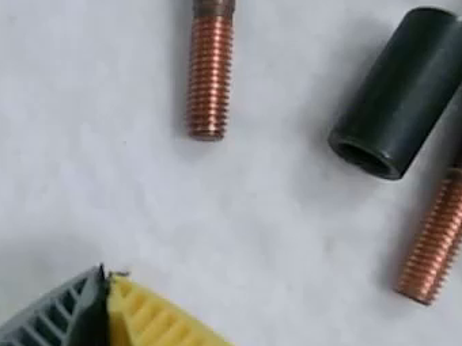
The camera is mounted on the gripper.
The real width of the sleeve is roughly 1.8 centimetres.
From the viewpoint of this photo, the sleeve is 13.0 centimetres away.
